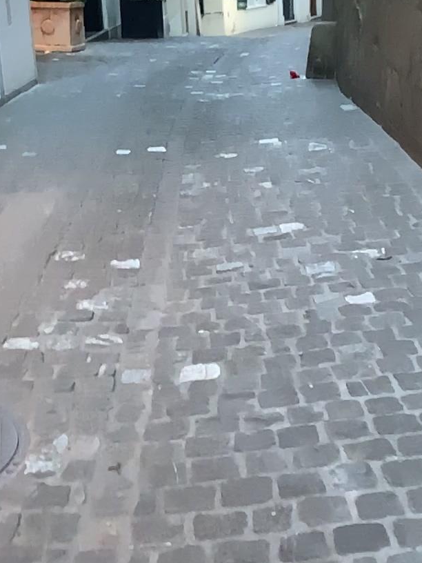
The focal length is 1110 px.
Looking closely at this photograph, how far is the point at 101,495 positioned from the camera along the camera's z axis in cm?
245

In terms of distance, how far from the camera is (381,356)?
118 inches

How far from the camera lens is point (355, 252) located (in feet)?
12.8

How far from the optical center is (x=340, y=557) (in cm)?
212

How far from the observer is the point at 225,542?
2.22 meters

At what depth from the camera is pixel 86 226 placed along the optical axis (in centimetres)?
445

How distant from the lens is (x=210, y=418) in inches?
109

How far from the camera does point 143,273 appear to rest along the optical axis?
3.87 meters
